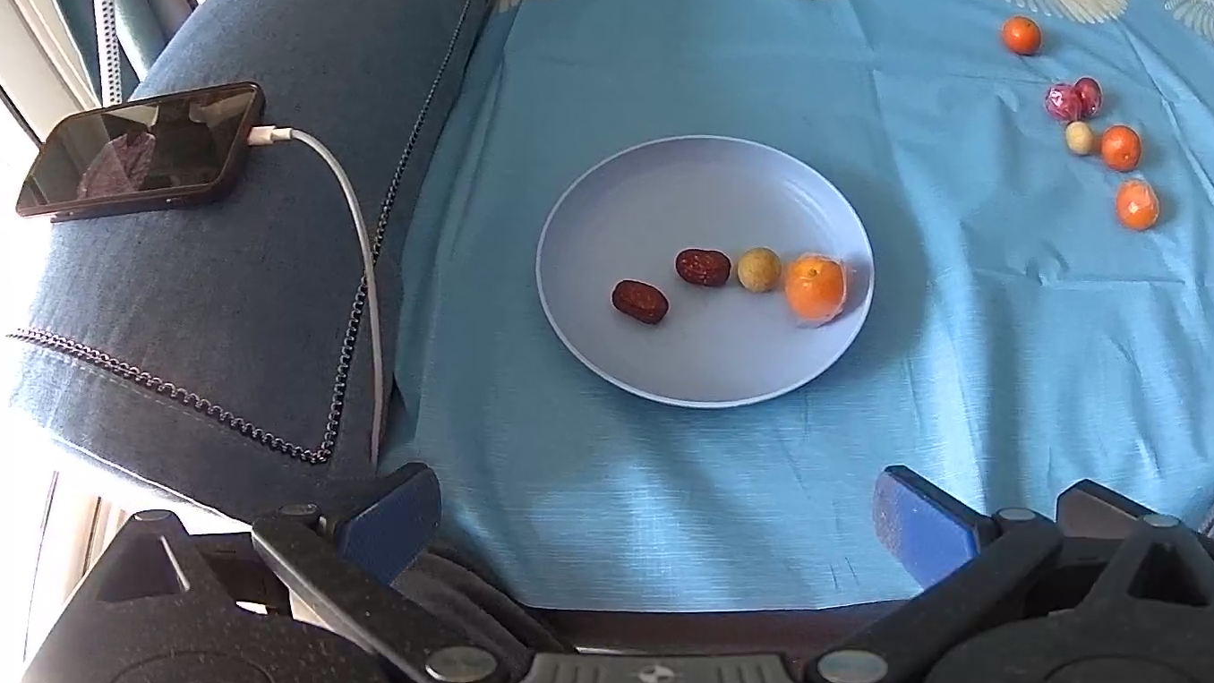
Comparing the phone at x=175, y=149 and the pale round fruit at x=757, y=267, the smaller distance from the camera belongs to the phone.
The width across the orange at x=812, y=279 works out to 3.4 centimeters.
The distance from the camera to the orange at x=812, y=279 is 36.3 centimeters.
